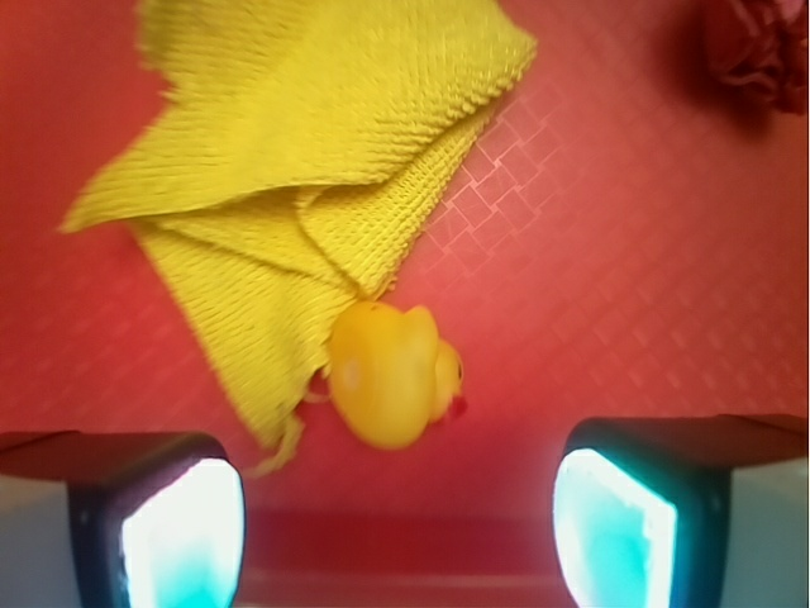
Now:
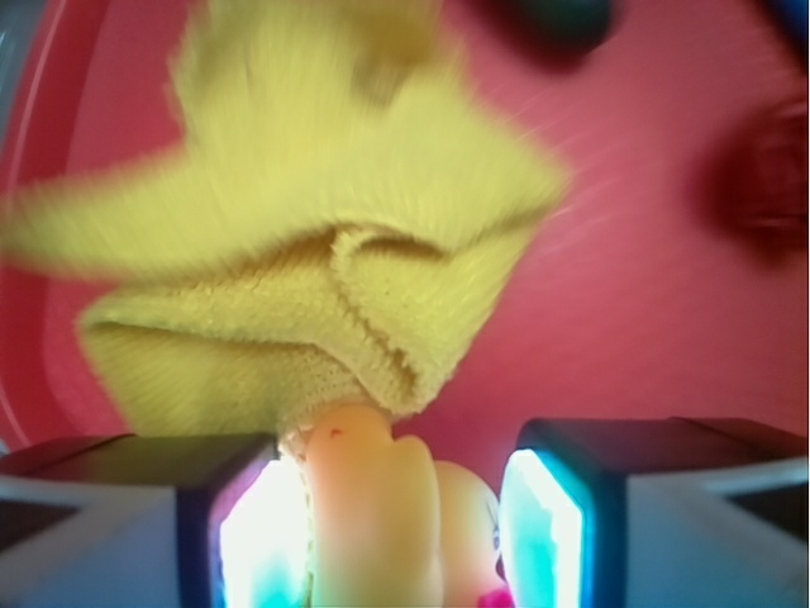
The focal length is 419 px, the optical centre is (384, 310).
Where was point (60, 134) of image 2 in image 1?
out of view
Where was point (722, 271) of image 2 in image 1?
[705, 149]
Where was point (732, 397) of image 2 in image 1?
[739, 288]
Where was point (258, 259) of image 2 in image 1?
moved
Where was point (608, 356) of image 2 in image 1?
[601, 264]
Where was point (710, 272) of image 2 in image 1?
[694, 152]
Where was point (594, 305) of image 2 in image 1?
[576, 207]
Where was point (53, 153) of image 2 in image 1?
out of view
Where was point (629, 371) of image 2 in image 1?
[627, 277]
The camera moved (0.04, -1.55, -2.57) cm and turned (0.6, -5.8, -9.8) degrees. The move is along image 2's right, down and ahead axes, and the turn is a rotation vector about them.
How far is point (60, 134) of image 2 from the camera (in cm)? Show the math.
Match in image 1: out of view, so can't triangulate
Depth by eye ≈ 13.3 cm
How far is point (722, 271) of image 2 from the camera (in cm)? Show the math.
Match in image 1: (705, 149)
Lens distortion: too large to triangulate
Depth by eye ≈ 12.9 cm
